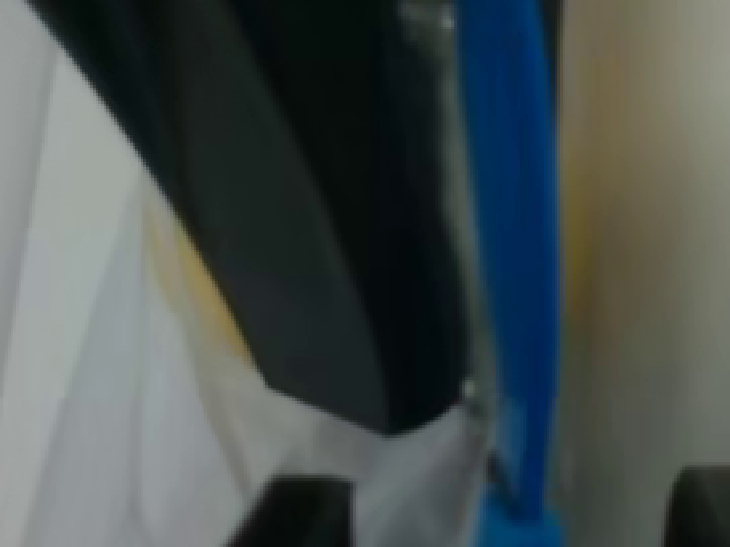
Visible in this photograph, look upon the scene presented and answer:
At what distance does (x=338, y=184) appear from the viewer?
0.119 metres

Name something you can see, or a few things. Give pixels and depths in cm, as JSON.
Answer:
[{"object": "zipper strip", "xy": [508, 213], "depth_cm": 12.1}]

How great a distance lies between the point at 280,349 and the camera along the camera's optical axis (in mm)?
143

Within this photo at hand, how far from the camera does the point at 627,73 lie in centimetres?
27.3

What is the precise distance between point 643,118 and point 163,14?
156mm

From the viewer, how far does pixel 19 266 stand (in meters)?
0.497

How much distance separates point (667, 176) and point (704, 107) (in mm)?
13

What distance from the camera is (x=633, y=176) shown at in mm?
271

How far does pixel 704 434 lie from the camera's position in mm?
255

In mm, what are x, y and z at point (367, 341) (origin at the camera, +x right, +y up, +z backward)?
(0, -5, -128)

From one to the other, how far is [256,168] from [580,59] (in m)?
0.168

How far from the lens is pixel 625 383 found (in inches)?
10.65

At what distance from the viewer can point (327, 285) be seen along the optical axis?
128 mm

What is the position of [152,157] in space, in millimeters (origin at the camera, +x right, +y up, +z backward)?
(-18, 10, -141)
